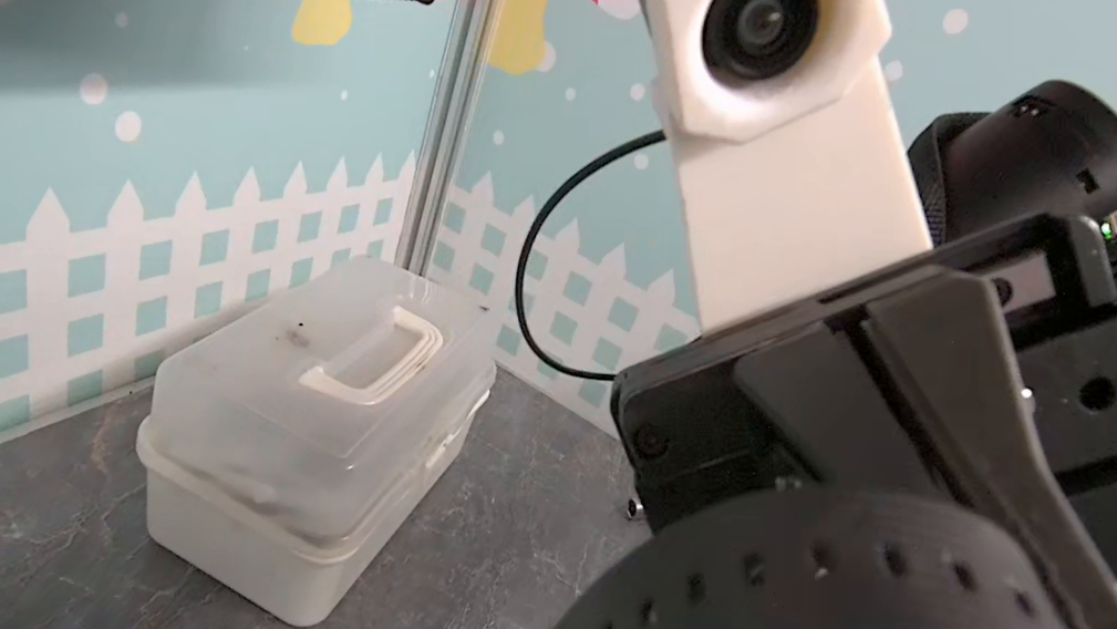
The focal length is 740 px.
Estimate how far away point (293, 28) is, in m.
0.64
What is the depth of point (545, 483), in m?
0.69
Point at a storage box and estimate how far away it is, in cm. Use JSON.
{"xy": [309, 419], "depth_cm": 44.3}
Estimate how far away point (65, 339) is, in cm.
57.9
